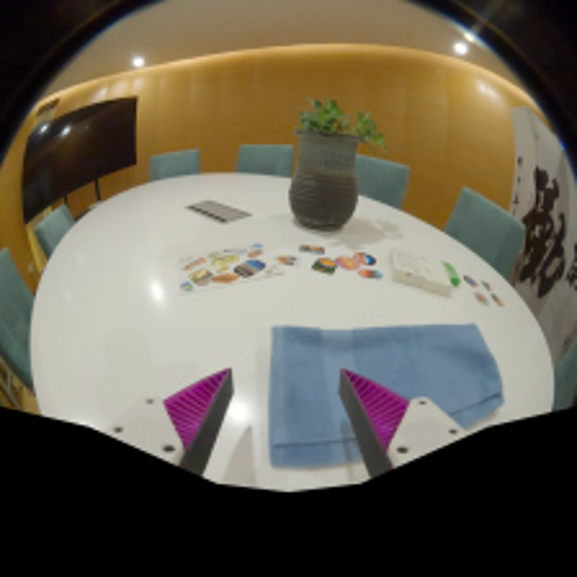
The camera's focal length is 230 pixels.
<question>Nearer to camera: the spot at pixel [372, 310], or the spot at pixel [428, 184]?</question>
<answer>the spot at pixel [372, 310]</answer>
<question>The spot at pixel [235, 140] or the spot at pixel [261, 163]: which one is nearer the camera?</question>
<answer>the spot at pixel [261, 163]</answer>
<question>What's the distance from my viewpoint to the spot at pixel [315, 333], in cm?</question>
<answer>30 cm</answer>
